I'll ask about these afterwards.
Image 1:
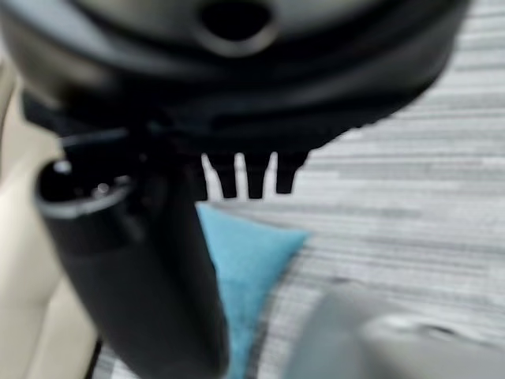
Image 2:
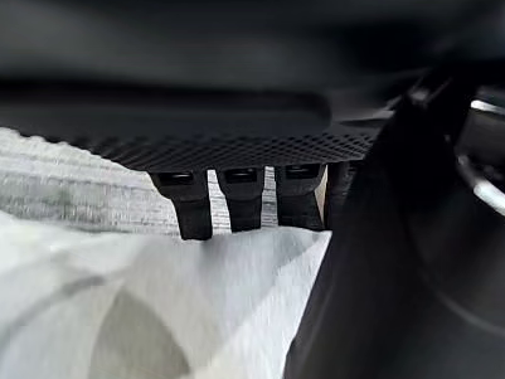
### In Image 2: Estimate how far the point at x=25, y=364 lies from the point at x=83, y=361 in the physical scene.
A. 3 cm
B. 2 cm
B

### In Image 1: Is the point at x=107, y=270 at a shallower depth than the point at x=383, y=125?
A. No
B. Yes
B

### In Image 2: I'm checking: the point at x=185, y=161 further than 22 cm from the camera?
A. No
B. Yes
A

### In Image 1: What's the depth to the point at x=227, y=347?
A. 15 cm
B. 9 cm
B

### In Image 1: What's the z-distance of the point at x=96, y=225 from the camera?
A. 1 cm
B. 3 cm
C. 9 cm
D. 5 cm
D

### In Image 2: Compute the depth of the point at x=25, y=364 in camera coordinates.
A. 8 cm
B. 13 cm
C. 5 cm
B

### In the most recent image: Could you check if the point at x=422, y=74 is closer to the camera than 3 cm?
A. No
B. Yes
A

